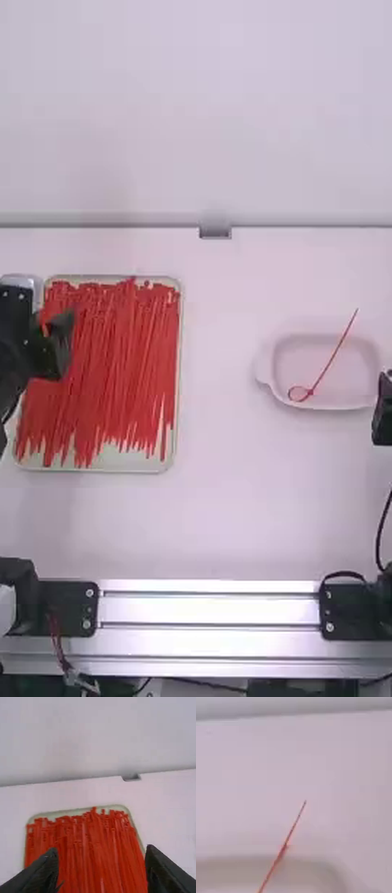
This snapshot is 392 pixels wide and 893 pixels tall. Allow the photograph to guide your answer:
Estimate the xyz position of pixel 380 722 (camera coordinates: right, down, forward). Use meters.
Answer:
(0.118, -0.098, 0.497)

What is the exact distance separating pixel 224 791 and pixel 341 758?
0.15m

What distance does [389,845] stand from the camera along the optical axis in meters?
0.35

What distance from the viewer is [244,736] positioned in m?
0.50

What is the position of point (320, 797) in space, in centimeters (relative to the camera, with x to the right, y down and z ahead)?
(2.9, 0.3, 40.4)

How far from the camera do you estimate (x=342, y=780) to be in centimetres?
42.2

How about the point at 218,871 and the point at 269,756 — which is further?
the point at 269,756

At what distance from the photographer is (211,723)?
52.5cm

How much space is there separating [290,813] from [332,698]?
212 millimetres

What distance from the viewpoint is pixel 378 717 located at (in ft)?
1.66

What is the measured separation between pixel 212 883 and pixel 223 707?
294 mm

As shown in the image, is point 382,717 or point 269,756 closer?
point 269,756

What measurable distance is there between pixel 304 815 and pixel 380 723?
0.19 metres

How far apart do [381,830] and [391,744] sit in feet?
0.47

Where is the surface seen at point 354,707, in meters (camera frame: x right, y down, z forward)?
(0.088, -0.126, 0.533)

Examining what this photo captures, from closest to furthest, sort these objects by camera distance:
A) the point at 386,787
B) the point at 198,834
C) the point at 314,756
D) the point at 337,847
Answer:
the point at 337,847 → the point at 198,834 → the point at 386,787 → the point at 314,756

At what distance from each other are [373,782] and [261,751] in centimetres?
14.9

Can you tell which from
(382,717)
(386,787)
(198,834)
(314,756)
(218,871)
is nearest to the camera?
(218,871)

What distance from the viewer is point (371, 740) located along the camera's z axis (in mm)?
471

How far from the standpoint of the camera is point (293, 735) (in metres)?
0.49

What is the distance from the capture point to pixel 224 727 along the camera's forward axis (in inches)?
20.21

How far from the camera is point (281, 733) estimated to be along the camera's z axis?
1.626ft

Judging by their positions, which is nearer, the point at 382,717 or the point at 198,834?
the point at 198,834
